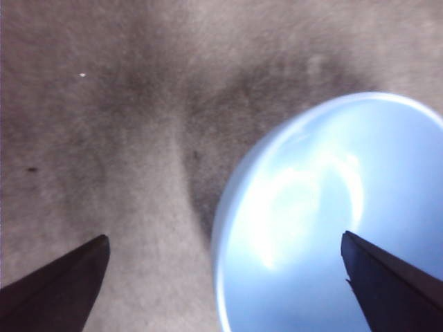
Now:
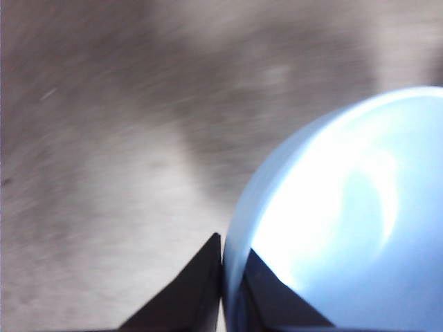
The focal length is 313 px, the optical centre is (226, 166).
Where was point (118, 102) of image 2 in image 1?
[164, 83]
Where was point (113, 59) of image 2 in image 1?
[162, 34]
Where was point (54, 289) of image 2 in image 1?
hidden
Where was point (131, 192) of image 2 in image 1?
[173, 185]
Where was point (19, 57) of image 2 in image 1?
[60, 25]
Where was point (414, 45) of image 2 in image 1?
out of view
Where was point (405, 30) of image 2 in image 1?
out of view
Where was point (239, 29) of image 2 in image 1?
[294, 9]
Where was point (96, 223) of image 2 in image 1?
[133, 219]
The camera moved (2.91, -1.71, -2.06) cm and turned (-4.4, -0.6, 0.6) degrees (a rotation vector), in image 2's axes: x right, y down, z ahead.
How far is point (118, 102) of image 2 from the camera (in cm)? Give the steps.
Match in image 1: (164, 83)
Lens distortion: small
With the camera's turn undone = (164, 83) rotated by (4.4, 0.6, -0.6) degrees = (165, 58)
Parallax in x = 165 − 118 = 47 px
Pixels from centre = 165 − 226 = -61 px
Depth = (focal length × move right − pixels from centre × move ahead) ÷ parallax = (313 × 2.91 − (-61) × (-2.06)) ÷ 47 = (910.83 − 125.66) ÷ 47 = 785.17 ÷ 47 = 16.7 cm
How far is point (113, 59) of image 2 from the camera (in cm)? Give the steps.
Match in image 1: (162, 34)
Lens distortion: small
With the camera's turn undone = (162, 34) rotated by (4.4, 0.6, -0.6) degrees = (162, 6)
Parallax in y = 6 − 59 = -53 px
Pixels from centre = 6 − 166 = -160 px
Depth = (focal length × move down − pixels from centre × move ahead) ÷ parallax = (313 × (-1.71) − (-160) × (-2.06)) ÷ (-53) = (-535.23 − 329.6) ÷ (-53) = -864.83 ÷ (-53) = 16.3 cm
